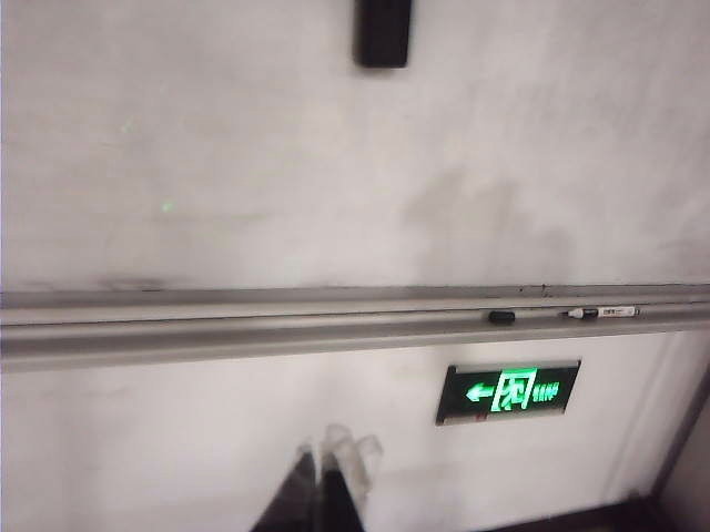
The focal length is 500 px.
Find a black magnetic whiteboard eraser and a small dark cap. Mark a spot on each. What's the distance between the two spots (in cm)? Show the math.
Black magnetic whiteboard eraser: at (383, 31), depth ≈ 47.8 cm
Small dark cap: at (501, 317), depth ≈ 67.9 cm
Gap in the image plane ≈ 33.6 cm
Depth gap = 67.9 − 47.8 = 20.1 cm
Distance = √(gap in the image plane² + depth gap²) = √(33.6² + 20.1²) = 39.2 cm
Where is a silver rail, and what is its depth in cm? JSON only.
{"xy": [223, 326], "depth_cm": 56.9}
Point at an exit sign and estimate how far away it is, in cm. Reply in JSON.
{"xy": [507, 390], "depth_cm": 124.6}
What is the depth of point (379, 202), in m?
0.582
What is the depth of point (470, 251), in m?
0.655
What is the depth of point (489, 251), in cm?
66.4
